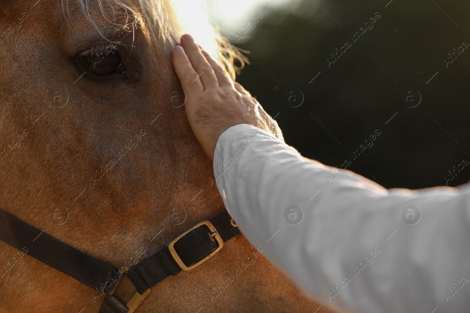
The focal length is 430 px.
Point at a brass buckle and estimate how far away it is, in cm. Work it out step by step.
Pixel: (206, 256)
Opposite edges: (174, 260), (216, 232)
Size in pixels = √((216 - 174)² + (260 - 232)²) = 50 px
Actual size ≈ 4.4 cm
Distance from the camera = focal length × actual size / size in pixels = 430 × 4.4 / 50 = 37.8 cm
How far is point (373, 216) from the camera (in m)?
0.253
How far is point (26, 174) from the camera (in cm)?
36.0
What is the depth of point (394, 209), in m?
0.250
